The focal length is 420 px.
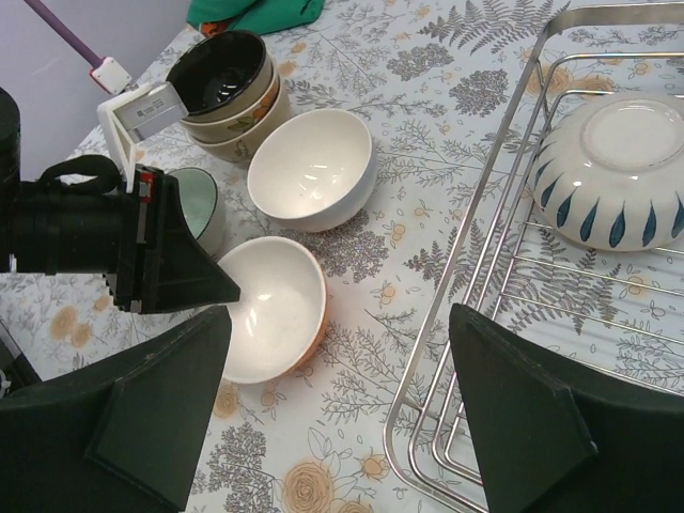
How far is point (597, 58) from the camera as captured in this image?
36.7 cm

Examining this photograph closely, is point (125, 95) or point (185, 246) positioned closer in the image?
point (125, 95)

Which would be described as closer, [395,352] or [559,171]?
[559,171]

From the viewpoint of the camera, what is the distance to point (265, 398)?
0.349 meters

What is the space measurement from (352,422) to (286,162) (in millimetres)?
243

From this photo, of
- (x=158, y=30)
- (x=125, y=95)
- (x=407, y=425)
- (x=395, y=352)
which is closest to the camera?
(x=125, y=95)

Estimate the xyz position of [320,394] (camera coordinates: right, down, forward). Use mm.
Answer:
(-18, 106, 334)

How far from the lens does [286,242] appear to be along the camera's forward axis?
0.343 metres

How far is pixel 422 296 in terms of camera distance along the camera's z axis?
1.116ft

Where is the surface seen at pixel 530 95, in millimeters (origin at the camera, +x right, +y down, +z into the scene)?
(176, -155, 390)

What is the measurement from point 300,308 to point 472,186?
0.184m

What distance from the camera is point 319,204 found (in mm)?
407

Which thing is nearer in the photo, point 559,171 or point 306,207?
point 559,171

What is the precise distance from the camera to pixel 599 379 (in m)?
0.081

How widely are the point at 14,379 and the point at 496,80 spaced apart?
600 mm

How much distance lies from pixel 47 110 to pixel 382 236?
588mm

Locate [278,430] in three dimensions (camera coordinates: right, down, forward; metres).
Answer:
(-0.051, 0.134, 0.333)

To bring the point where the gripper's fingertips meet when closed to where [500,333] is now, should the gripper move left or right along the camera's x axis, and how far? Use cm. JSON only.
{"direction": "right", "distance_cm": 4.3}

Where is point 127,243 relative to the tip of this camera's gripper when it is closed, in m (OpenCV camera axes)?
(-0.139, -0.031, 0.125)

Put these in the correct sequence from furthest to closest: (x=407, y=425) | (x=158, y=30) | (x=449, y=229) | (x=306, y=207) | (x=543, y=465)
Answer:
(x=158, y=30)
(x=306, y=207)
(x=449, y=229)
(x=407, y=425)
(x=543, y=465)

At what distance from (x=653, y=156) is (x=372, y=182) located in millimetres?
193

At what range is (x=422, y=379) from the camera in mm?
311

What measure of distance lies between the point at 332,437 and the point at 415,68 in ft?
1.257

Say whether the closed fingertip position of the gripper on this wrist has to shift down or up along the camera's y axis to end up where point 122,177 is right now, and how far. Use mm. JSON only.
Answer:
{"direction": "up", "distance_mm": 74}

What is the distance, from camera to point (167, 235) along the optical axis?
301mm

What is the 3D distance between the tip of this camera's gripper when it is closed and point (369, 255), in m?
0.228

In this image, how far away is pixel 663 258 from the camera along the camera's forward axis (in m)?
0.289
